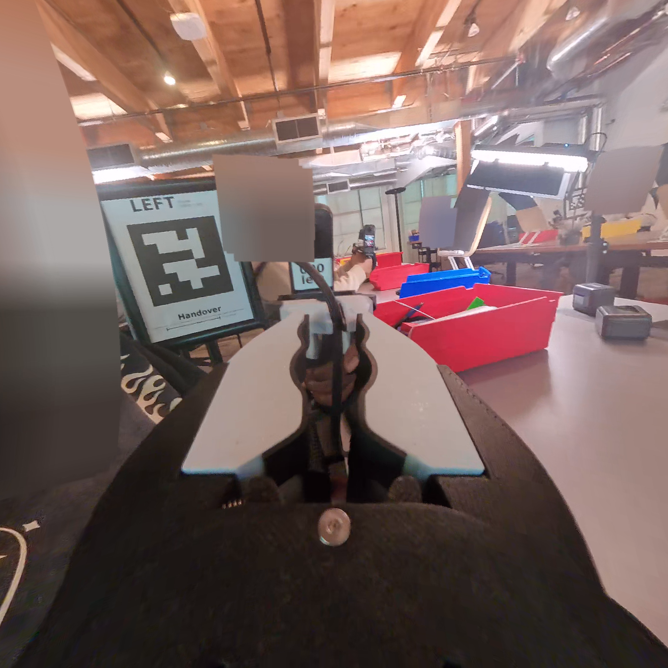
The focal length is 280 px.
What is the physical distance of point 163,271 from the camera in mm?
536

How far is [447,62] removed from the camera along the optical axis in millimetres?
4046

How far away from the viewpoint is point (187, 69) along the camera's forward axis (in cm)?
343.8

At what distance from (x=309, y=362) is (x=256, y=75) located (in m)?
5.122

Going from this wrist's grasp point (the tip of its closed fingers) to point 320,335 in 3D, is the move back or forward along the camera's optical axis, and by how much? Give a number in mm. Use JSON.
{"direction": "forward", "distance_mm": 68}

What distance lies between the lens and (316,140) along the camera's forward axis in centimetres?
421.2

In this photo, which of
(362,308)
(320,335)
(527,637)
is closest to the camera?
(527,637)

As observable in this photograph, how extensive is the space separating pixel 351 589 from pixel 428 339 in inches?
16.58

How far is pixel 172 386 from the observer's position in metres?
0.357

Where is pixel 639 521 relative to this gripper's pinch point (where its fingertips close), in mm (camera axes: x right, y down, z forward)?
(234, 152, 70)

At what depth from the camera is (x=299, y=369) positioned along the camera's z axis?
10.1 centimetres

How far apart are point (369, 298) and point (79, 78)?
16.859ft

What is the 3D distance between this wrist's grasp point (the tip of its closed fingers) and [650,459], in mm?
345

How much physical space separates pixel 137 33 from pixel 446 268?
4709 millimetres

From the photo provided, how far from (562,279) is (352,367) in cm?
309.1

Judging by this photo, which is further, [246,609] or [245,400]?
[245,400]

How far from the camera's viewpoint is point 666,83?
11.538 feet

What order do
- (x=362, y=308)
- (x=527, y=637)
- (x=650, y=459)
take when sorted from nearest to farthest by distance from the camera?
(x=527, y=637), (x=362, y=308), (x=650, y=459)

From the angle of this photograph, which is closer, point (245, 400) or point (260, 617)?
point (260, 617)

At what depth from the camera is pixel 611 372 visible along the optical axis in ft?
1.344

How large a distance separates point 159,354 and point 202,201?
1.063 ft

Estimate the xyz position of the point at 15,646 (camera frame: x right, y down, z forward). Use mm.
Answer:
(-149, 146, 131)

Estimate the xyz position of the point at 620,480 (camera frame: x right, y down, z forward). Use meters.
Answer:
(0.253, 0.130, 0.248)

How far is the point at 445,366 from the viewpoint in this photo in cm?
9.4

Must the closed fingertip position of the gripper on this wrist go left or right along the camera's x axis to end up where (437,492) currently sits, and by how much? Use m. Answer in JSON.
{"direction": "right", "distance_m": 0.023}

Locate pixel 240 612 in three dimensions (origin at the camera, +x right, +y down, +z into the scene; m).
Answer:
(-0.013, 0.040, 0.041)

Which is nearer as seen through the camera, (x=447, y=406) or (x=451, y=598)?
(x=451, y=598)
